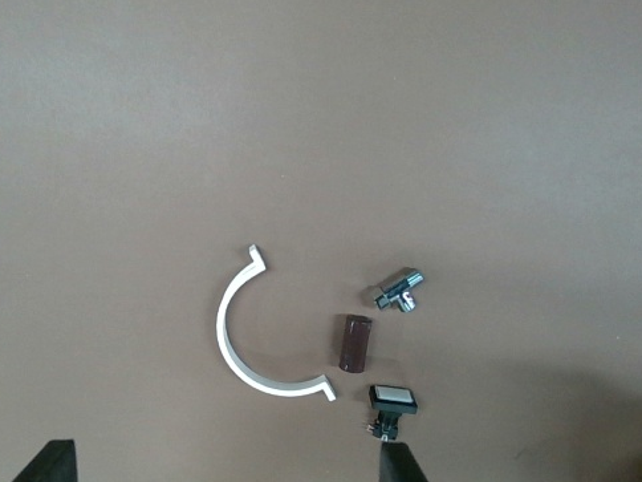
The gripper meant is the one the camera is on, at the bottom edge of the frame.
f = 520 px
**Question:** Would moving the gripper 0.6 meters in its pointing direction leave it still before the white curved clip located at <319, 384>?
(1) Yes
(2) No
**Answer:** (2)

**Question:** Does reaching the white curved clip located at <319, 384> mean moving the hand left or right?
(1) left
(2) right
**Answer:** (2)

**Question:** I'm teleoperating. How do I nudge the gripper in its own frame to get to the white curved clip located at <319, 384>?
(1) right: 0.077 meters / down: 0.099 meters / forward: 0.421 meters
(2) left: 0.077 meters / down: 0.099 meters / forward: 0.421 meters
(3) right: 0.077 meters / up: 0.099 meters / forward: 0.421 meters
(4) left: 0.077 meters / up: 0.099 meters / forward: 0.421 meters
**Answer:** (1)

